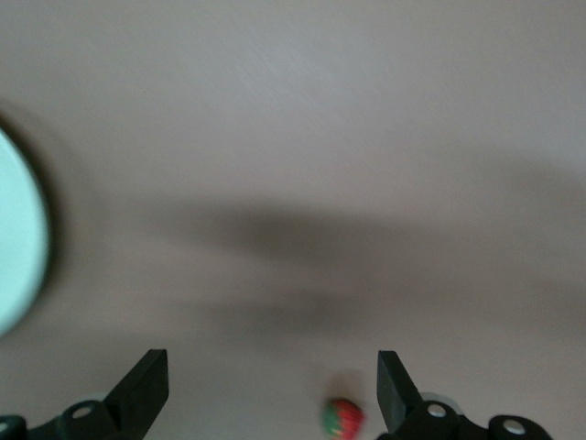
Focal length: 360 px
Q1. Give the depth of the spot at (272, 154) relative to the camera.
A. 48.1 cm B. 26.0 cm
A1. B

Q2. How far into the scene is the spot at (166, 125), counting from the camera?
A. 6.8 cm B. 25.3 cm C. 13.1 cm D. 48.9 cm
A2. B

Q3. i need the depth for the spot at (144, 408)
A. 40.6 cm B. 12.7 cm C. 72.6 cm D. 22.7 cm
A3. B

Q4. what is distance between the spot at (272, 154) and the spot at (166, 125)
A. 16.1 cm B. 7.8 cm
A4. B

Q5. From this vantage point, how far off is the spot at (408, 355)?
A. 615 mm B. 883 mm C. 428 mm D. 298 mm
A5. D

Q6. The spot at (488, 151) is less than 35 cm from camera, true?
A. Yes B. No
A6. A

